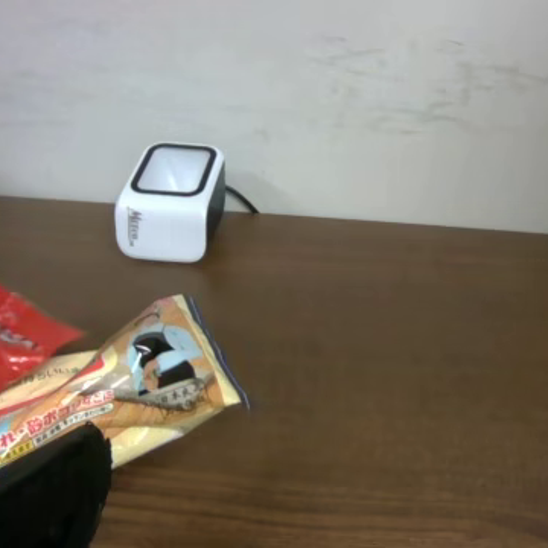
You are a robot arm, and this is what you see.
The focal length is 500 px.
Horizontal alignment with the white barcode scanner requires moving which way, left or right? Tell me briefly.
Answer:
Confirmed: left.
What depth would a depth sensor at the camera report for the white barcode scanner? Tell me briefly.
Answer:
It's 49.0 centimeters away.
